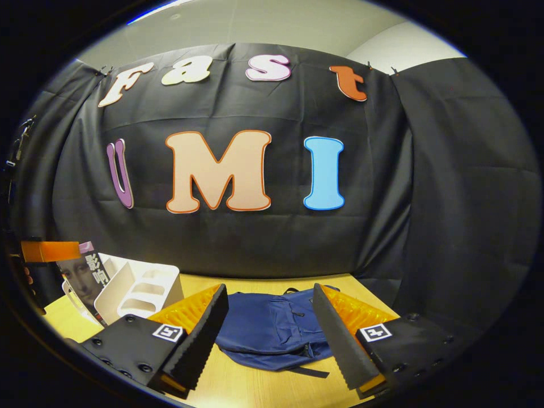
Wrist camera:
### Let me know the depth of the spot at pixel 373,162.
66 centimetres

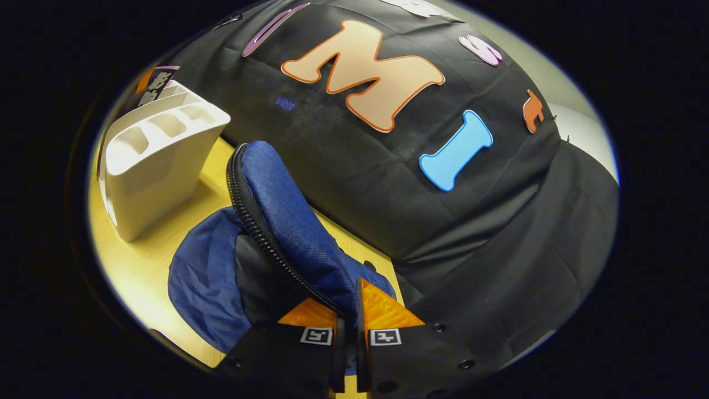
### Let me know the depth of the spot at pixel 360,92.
38 centimetres

